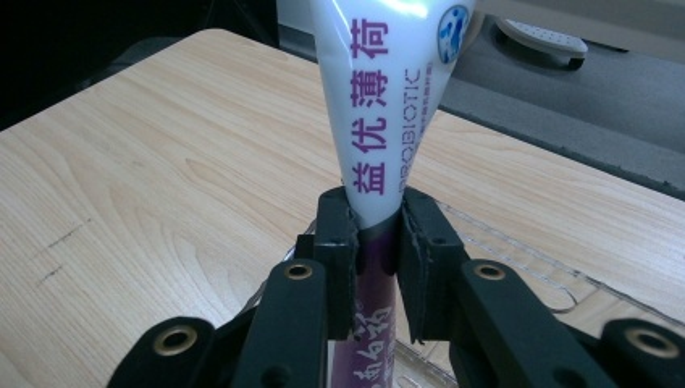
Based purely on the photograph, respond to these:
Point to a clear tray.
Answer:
[517, 267]

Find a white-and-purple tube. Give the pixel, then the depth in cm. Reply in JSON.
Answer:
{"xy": [388, 97], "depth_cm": 7.5}

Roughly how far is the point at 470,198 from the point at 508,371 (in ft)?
0.770

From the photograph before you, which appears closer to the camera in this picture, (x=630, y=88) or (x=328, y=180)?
(x=328, y=180)

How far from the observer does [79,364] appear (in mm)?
189

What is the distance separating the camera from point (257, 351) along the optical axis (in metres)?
0.051

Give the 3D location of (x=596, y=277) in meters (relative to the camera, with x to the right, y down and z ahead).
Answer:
(0.170, 0.056, 0.232)

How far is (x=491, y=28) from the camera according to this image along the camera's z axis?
68.58 inches

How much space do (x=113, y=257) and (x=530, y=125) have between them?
1.373 meters

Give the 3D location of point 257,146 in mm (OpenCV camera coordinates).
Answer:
(-72, -40, 301)

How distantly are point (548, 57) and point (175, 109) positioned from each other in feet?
5.719

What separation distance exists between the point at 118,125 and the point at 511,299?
351 mm

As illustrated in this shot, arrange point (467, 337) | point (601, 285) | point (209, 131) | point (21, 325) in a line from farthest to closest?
point (209, 131) → point (601, 285) → point (21, 325) → point (467, 337)

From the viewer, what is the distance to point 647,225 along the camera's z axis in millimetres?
259

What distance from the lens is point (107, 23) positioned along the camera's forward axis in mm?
1190

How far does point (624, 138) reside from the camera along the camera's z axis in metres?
1.244

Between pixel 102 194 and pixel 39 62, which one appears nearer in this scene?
pixel 102 194

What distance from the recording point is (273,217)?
254 millimetres

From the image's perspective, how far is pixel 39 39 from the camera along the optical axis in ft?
3.501
